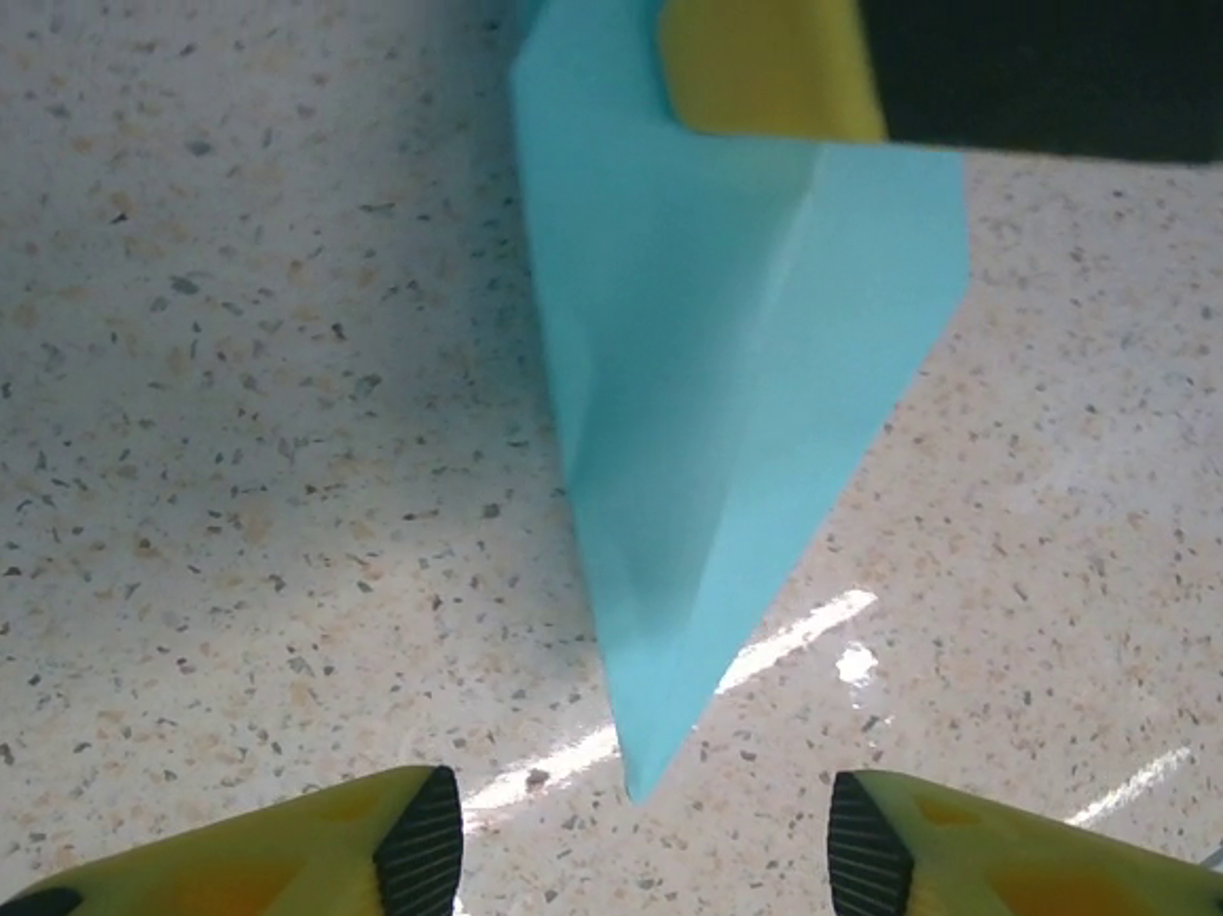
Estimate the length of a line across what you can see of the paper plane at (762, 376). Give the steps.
True span: about 6.7 cm
Edge pixels: (553, 404), (924, 356)
Span in pixels = sqrt((924 - 553)^2 + (404 - 356)^2) = 374 px
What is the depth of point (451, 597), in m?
0.18
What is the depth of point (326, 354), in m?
0.17
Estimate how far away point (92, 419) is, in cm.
15.7
